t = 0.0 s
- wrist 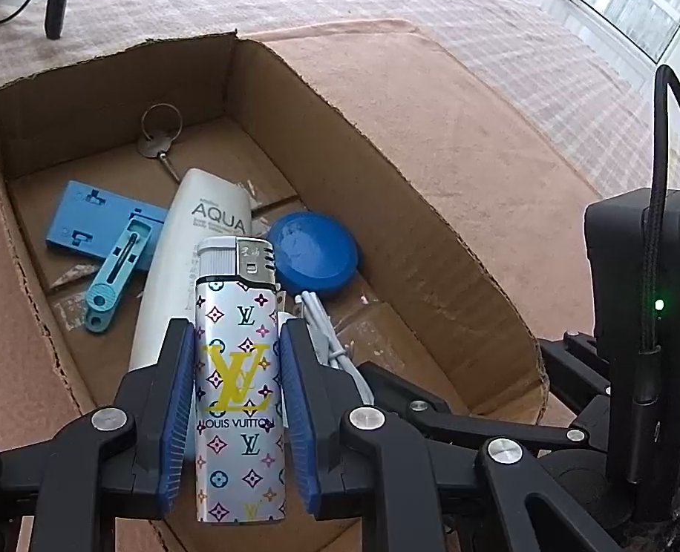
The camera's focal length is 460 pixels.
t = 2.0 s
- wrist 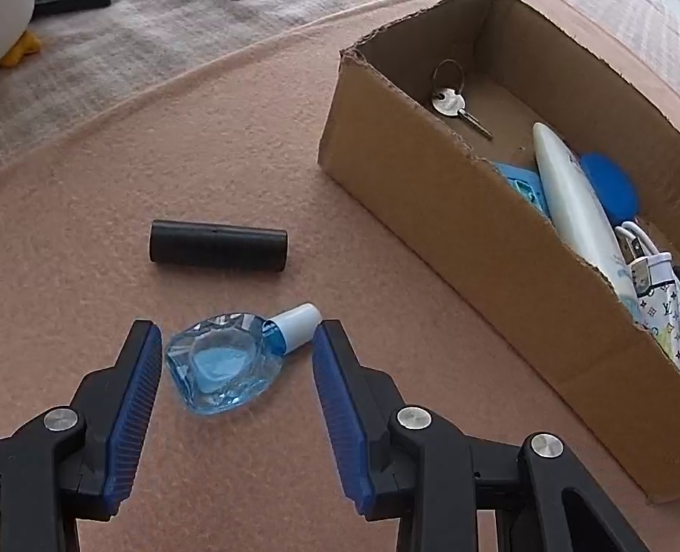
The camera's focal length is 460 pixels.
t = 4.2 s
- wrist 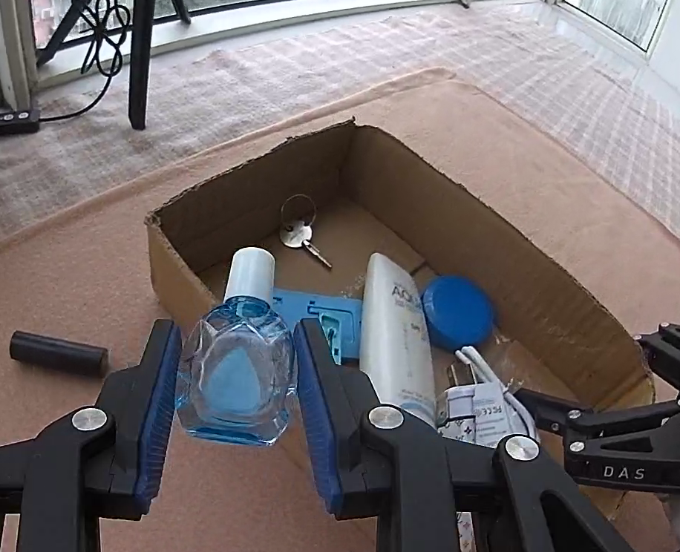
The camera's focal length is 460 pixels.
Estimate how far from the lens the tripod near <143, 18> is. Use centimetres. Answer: 29.1 cm
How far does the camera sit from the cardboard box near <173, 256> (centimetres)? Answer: 18.5 cm
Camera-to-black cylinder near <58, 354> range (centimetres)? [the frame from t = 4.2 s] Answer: 19.1 cm
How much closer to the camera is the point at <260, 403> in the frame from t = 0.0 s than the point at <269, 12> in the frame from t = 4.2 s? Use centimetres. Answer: 40.4 cm
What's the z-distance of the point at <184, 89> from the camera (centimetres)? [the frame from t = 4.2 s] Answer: 38.5 cm
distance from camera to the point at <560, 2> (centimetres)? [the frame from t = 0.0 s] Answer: 109.0 cm
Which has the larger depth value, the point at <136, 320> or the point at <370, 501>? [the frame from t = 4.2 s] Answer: the point at <136, 320>
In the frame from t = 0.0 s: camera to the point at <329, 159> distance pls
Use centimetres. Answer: 24.2 cm
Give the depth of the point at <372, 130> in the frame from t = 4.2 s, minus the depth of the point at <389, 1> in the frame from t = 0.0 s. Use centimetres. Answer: -23.7 cm
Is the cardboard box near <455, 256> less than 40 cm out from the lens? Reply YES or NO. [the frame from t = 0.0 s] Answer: YES
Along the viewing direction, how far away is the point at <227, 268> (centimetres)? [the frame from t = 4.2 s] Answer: 26.1 cm
